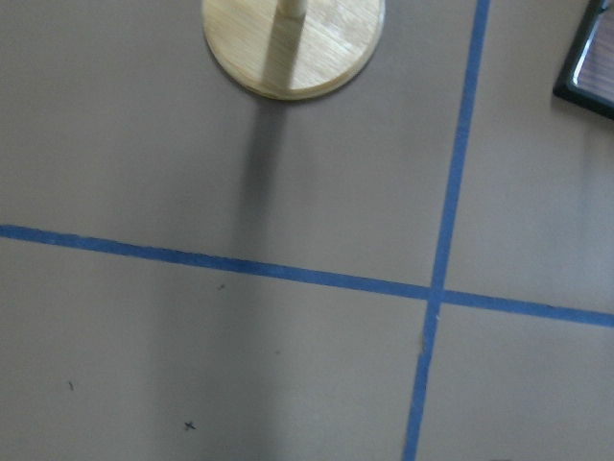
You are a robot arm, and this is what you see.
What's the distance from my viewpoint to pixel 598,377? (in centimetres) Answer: 33.9
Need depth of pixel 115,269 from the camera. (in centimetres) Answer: 33.2
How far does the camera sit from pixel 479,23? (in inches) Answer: 13.3
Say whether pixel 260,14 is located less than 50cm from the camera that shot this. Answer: Yes
